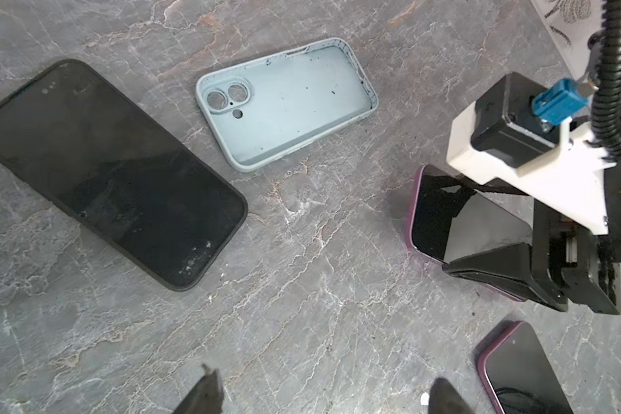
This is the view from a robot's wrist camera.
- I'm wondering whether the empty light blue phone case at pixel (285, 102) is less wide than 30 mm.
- no
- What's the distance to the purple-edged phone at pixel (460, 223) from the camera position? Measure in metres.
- around 0.266 m
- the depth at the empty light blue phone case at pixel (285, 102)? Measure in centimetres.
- around 28.3 cm
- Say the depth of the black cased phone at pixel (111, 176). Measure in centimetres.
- around 21.2 cm
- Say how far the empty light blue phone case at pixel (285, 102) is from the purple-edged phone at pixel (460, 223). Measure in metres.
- around 0.167 m
